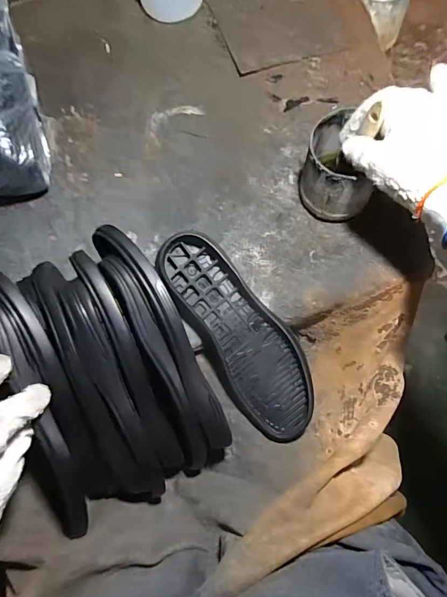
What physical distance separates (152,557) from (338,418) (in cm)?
30.6

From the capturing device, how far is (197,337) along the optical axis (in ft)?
1.570

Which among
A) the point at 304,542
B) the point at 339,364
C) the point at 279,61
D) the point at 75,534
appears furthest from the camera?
the point at 279,61

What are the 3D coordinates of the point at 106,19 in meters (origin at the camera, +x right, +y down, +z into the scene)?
(-0.167, -0.395, 0.660)

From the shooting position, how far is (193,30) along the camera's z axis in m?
0.643

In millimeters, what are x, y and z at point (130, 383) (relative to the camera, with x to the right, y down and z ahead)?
(-94, 90, 384)

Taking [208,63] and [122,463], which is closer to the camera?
[122,463]

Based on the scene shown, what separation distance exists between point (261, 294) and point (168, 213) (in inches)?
6.56

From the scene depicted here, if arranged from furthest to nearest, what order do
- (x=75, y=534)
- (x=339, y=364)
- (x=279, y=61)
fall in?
(x=279, y=61) > (x=339, y=364) > (x=75, y=534)

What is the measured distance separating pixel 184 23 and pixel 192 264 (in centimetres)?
40.0

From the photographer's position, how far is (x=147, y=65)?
628mm

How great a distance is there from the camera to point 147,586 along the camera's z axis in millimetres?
399

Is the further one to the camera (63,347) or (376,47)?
(376,47)

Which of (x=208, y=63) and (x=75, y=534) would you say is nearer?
(x=75, y=534)

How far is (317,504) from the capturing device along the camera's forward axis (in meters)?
0.402

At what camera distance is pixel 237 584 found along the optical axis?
0.318m

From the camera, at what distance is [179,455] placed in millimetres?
445

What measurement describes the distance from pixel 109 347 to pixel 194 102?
39.3 centimetres

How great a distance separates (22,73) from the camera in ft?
1.702

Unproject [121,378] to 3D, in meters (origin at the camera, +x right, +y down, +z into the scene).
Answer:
(-0.101, 0.084, 0.378)

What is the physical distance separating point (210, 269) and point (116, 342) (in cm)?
15.1

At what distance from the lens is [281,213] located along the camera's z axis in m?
0.525

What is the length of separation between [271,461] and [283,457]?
0.052ft
